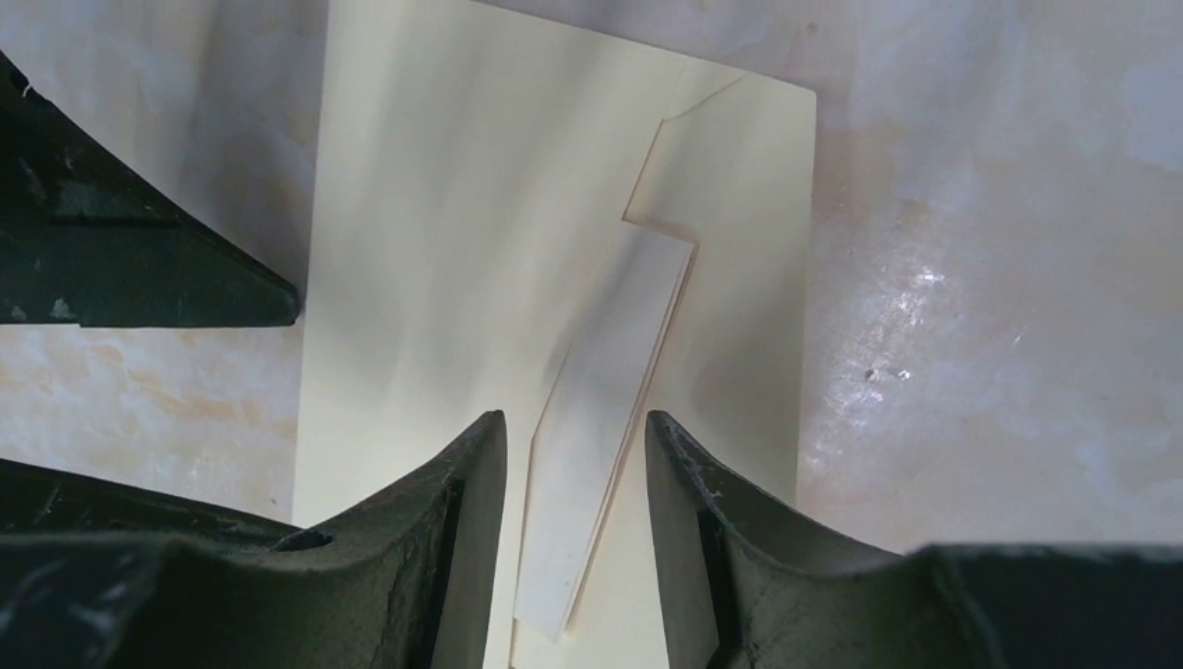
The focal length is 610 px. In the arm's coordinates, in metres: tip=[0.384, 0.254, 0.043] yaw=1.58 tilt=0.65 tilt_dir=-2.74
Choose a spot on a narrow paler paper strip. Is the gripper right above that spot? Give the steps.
Narrow paler paper strip: at (603, 420)
Where the gripper would land: (600, 390)
Error right in the image: about 0.001 m
Error up in the image: about -0.009 m
Image right, in the arm's axes = (cos(yaw), sin(yaw)) = (cos(1.58), sin(1.58)) = (-0.009, 1.000)
Image up, in the arm's axes = (-sin(yaw), cos(yaw)) = (-1.000, -0.009)
Move = error right * image right + error up * image up = 0.001 * (-0.009, 1.000) + (-0.009) * (-1.000, -0.009) = (0.009, 0.001) m
New position = tip + move = (0.384, 0.254) + (0.009, 0.001) = (0.393, 0.255) m
Length of the move = sqrt(0.009^2 + 0.001^2) = 0.009 m
Lined up (within 0.02 m)? 0.009 < 0.02, so yes
